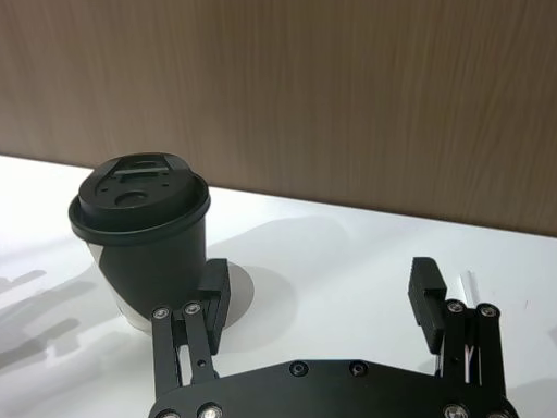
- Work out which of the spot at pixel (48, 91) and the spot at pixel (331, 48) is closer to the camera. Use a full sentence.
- The nearer to the camera, of the spot at pixel (48, 91) and the spot at pixel (331, 48), is the spot at pixel (331, 48).
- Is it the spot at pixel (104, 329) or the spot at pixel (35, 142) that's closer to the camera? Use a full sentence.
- Measured from the camera, the closer of the spot at pixel (104, 329) and the spot at pixel (35, 142) is the spot at pixel (104, 329).
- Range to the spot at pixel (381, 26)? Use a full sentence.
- The spot at pixel (381, 26) lies at roughly 355 mm from the camera.
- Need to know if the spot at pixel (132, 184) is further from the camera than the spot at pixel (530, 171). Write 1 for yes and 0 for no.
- 0
